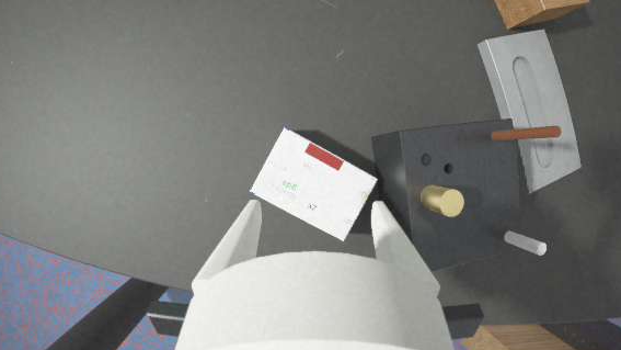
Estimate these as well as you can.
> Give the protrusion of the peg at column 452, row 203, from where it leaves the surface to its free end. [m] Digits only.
0.024
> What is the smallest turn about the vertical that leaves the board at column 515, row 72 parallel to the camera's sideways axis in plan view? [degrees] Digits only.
71
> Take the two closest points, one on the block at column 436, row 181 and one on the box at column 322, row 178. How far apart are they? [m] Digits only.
0.006
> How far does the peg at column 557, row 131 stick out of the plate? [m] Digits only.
0.052
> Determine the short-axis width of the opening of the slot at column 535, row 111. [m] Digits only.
0.021
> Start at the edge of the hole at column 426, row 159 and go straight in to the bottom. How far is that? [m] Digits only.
0.004
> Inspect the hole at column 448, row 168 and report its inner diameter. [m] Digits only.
0.006
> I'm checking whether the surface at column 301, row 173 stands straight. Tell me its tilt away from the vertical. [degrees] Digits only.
90
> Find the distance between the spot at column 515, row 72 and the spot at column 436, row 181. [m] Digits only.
0.137
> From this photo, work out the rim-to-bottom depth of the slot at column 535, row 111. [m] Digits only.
0.006
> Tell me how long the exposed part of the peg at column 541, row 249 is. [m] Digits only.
0.031
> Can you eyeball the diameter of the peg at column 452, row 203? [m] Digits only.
0.013
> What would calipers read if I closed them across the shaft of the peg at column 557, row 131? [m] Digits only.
0.005
